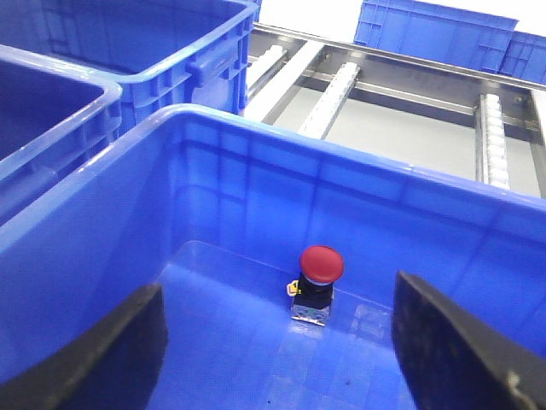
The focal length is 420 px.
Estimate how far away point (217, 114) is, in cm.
35.4
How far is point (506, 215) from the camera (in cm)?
30.6
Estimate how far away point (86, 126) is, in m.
0.338
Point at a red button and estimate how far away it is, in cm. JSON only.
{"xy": [321, 262], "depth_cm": 34.8}
